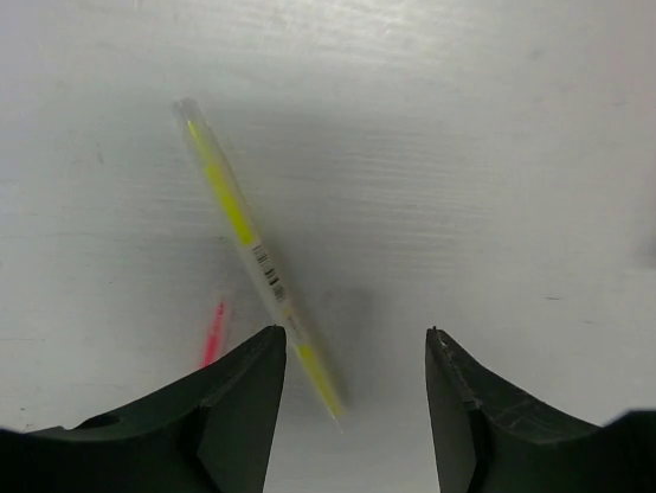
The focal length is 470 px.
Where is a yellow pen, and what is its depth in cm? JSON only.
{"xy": [201, 140], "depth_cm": 16.6}
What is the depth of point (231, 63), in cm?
15.8
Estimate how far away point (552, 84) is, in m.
0.176
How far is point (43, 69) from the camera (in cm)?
15.1
